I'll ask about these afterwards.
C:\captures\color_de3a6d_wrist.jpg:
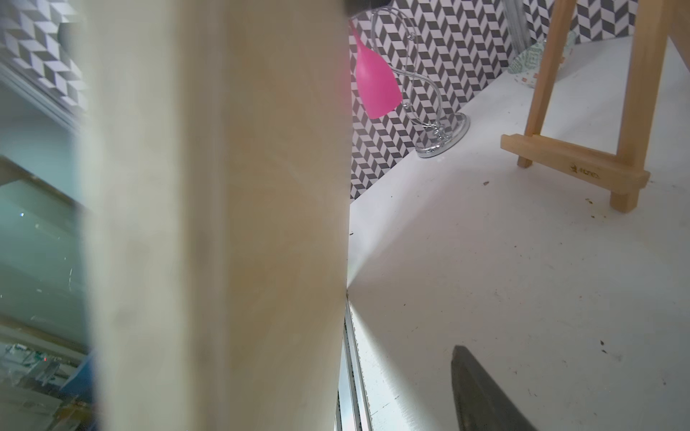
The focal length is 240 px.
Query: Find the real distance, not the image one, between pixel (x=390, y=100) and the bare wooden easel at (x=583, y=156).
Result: 33.7 cm.
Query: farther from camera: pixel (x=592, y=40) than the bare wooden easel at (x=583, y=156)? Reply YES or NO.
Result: YES.
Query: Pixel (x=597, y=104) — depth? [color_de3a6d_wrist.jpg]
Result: 36.9 cm.
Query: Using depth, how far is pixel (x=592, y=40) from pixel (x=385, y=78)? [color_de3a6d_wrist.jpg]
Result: 43.1 cm.
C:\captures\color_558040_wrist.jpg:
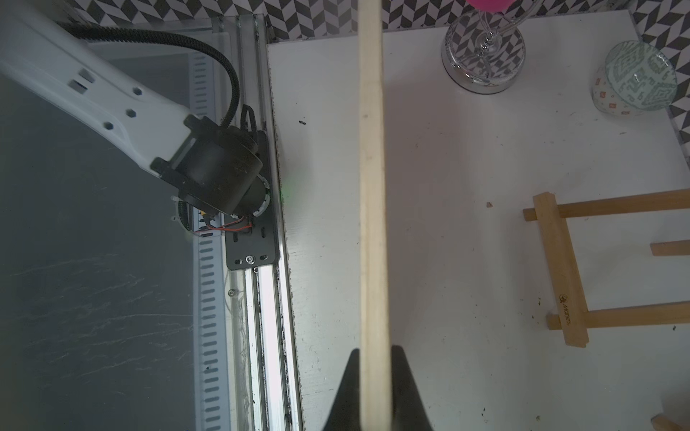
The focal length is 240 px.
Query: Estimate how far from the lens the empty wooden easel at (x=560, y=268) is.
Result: 32.9 cm.
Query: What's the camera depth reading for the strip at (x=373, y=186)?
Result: 7.5 cm.
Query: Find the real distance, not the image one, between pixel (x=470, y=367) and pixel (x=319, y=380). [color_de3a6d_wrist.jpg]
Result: 4.8 cm.
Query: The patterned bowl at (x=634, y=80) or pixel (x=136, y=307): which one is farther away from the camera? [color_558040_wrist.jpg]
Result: The patterned bowl at (x=634, y=80).
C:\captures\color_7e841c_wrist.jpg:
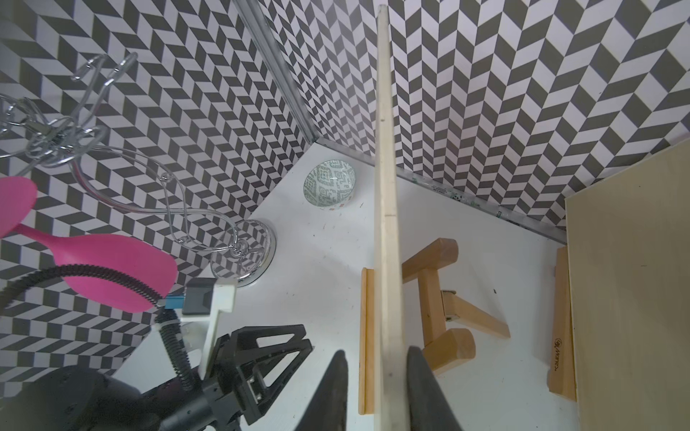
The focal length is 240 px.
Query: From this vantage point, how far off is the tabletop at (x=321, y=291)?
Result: 46.9 cm.
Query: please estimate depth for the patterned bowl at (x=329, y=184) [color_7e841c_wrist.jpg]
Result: 59.0 cm.
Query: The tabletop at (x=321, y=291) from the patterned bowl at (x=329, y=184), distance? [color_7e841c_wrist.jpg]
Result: 24.5 cm.
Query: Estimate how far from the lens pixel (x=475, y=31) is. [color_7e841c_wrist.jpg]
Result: 29.2 cm.
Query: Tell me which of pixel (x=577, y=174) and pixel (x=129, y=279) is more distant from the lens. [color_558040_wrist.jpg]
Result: Pixel (x=577, y=174).
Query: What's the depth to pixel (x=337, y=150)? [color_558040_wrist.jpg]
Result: 39.6 cm.
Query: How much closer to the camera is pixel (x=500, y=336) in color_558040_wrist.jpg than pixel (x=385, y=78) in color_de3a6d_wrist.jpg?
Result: 12.4 cm.
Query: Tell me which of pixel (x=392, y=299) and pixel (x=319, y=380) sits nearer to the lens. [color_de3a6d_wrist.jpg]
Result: Pixel (x=319, y=380).
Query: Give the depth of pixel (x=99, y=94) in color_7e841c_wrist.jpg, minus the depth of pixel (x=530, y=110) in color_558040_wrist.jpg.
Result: -7.4 cm.
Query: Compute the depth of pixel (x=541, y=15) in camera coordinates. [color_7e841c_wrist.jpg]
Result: 25.0 cm.
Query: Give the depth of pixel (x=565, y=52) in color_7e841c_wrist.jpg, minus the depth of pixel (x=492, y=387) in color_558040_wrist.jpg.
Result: -8.2 cm.
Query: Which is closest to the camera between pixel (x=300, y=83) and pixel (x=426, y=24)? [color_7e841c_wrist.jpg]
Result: Pixel (x=426, y=24).
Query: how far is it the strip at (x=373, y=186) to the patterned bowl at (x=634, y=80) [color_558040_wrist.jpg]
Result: 62.8 cm.
